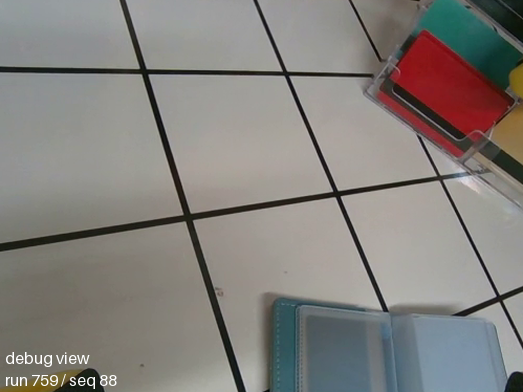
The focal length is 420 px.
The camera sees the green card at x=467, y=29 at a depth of 29.5 cm.
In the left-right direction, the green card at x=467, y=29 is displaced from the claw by 11.9 cm right.
